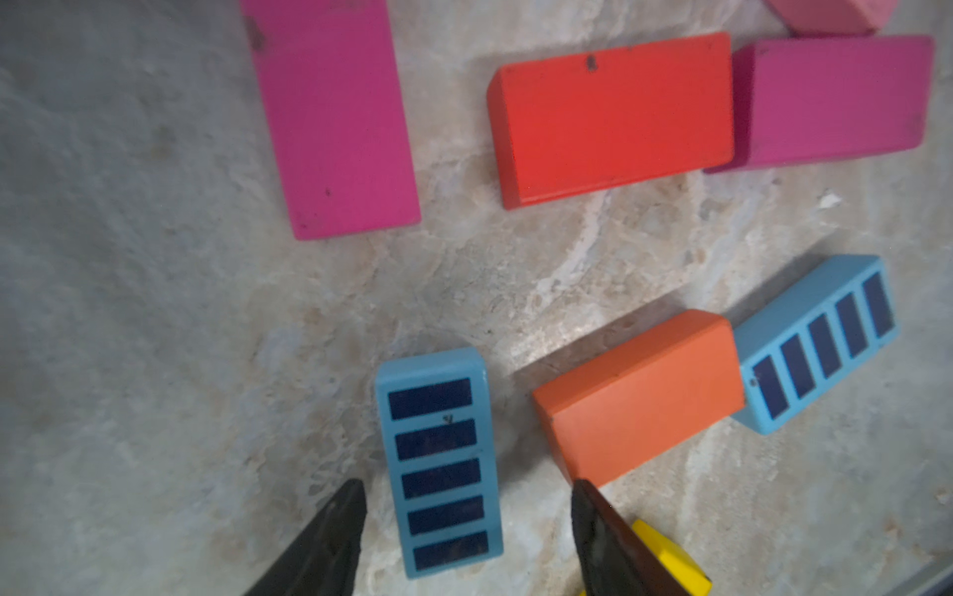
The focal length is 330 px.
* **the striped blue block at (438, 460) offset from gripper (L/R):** Left by 8 mm.
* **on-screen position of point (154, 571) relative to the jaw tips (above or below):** Below.
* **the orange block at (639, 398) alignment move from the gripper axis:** Right by 49 mm, up by 21 mm.
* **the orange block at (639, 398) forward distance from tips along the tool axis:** 13 mm.
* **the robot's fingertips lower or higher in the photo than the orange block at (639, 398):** Lower.
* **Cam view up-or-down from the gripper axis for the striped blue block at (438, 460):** Up.
